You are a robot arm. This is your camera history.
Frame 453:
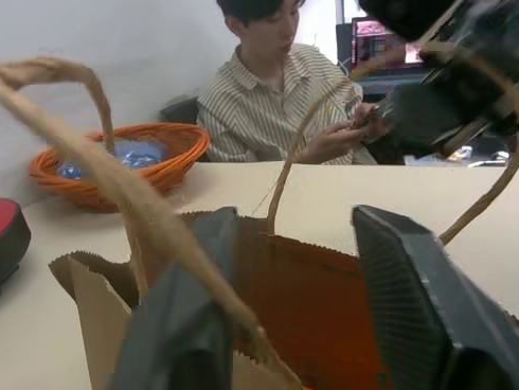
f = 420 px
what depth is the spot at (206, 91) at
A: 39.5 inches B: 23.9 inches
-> A
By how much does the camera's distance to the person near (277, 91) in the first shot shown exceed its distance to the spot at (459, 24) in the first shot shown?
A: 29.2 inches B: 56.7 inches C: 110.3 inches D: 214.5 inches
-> A
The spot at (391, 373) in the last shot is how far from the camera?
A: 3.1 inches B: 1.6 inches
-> A
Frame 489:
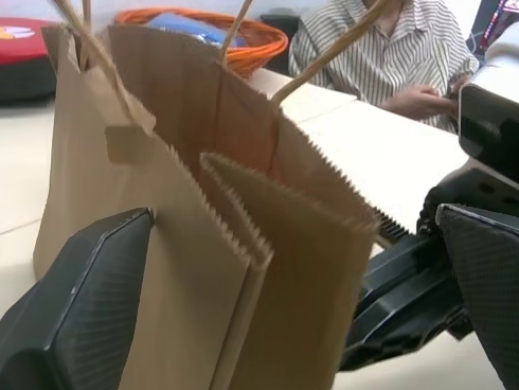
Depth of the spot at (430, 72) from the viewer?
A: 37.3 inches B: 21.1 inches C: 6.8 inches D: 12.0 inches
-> A
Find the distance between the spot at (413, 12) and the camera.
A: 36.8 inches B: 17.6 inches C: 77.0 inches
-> A
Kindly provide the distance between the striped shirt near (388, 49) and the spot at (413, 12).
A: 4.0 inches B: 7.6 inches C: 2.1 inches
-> A
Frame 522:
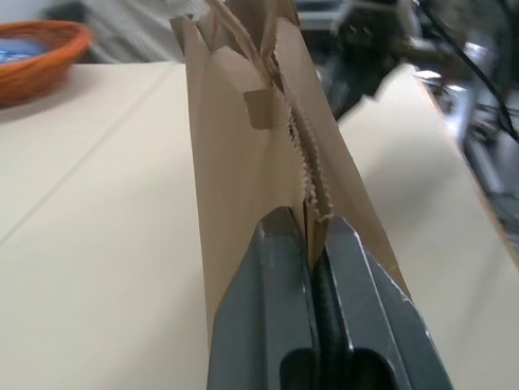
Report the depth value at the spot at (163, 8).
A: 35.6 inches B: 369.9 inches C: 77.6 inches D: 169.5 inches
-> A
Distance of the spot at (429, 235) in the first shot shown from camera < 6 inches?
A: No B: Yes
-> B
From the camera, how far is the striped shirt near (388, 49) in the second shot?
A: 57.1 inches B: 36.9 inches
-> B
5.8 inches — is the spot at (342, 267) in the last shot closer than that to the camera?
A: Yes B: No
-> A
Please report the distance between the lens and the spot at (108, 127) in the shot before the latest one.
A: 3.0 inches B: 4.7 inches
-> B
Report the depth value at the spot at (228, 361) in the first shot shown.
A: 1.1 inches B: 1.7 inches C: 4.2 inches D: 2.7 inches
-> D
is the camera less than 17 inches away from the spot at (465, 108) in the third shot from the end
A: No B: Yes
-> B
